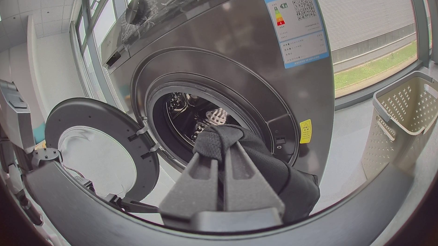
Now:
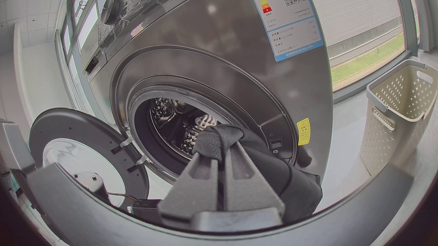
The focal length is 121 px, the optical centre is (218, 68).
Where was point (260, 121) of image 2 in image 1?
[268, 118]
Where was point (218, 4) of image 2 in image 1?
[237, 15]
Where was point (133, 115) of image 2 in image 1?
[151, 107]
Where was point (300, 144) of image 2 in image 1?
[301, 142]
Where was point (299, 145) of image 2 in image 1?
[300, 143]
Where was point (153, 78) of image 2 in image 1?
[174, 74]
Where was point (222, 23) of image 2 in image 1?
[240, 32]
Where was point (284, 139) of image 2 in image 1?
[287, 136]
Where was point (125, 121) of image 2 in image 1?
[142, 111]
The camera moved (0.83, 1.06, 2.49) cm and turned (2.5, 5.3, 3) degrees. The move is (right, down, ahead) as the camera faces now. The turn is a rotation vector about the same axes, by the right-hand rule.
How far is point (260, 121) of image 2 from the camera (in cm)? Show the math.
In image 1: (268, 118)
Lens distortion: too large to triangulate
Estimated depth: about 17.0 cm
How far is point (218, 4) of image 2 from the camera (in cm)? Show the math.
In image 1: (237, 15)
Lens distortion: too large to triangulate
Estimated depth: about 13.5 cm
